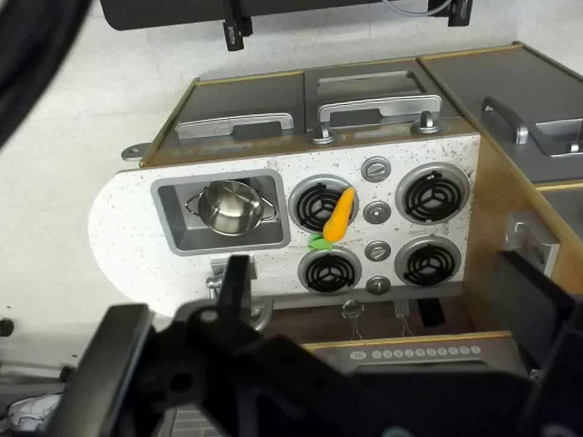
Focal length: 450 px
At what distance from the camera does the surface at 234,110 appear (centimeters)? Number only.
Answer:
102.3
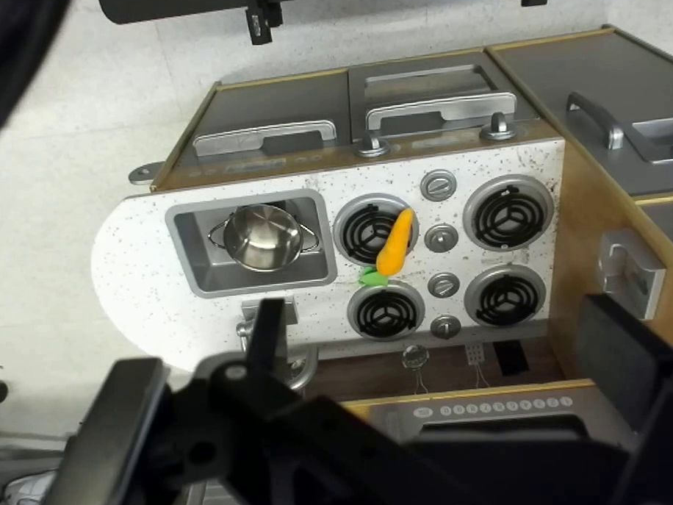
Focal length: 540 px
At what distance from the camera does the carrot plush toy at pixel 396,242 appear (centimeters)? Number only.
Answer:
84.2
